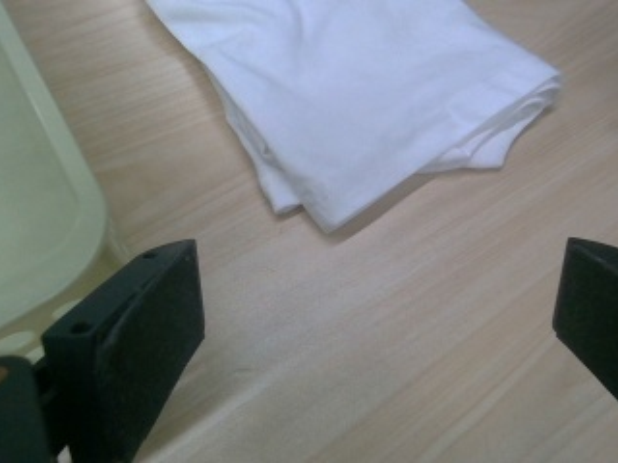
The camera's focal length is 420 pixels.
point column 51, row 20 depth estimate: 24.8 cm.
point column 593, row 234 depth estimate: 19.6 cm.
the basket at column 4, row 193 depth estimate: 19.4 cm.
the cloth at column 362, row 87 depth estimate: 22.0 cm.
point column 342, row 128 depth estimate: 20.1 cm.
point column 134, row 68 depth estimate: 23.4 cm.
